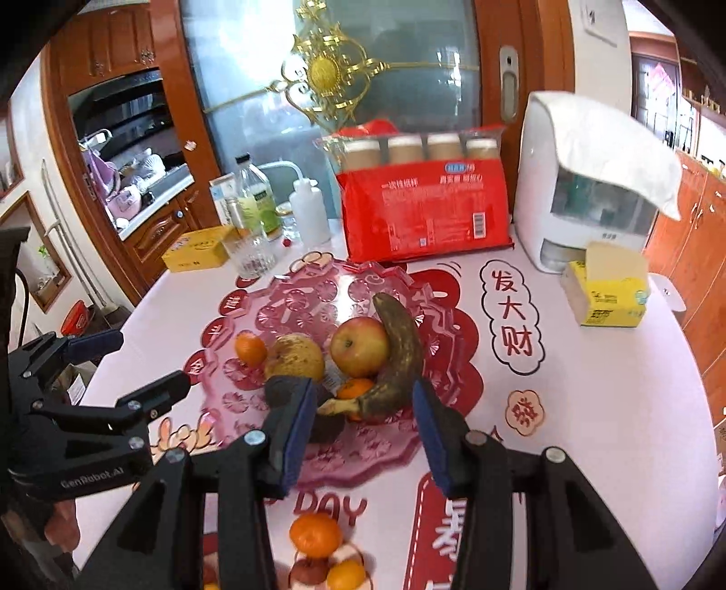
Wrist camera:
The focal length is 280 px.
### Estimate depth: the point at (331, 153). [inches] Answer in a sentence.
The point at (331, 153) lies at roughly 14.6in from the camera.

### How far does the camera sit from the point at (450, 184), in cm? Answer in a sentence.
In camera coordinates, the point at (450, 184) has a depth of 37.5cm.

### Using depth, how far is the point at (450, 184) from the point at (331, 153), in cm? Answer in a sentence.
The point at (450, 184) and the point at (331, 153) are 18.8cm apart.

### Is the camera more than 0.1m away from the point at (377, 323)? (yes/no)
Yes.

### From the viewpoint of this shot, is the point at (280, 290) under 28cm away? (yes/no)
No.

